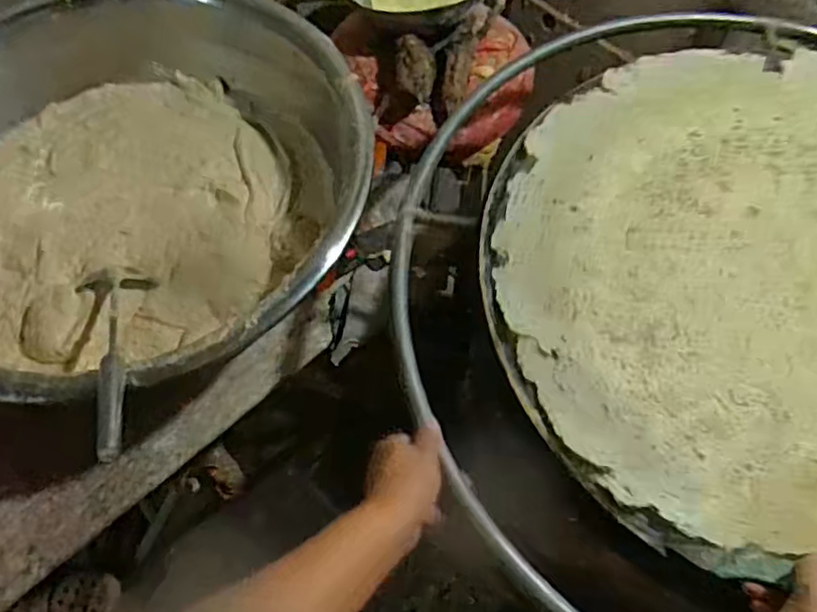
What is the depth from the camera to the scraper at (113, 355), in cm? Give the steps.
Edge pixels: (138, 273), (97, 460)
Real size parallel to the image plane: about 19.0 cm
Size in pixels = sqrt((138 - 97)^2 + (460 - 273)^2) = 191 px
Focal length: about 660 px
Depth = focal length * real size / size in pixels = 660 * 19.0 / 191 = 65.7 cm
